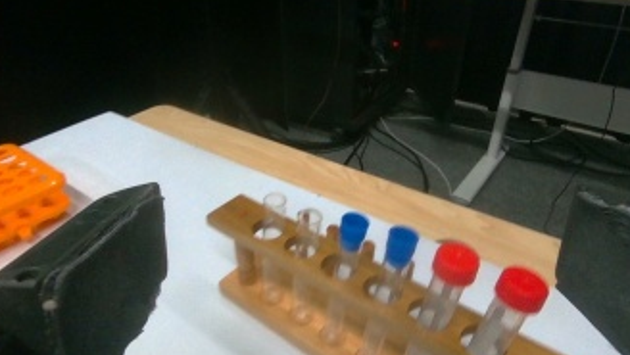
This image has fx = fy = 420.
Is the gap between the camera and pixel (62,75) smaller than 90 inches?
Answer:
yes
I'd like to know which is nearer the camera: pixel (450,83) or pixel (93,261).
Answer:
pixel (93,261)
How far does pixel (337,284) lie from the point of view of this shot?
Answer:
approximately 9.7 inches
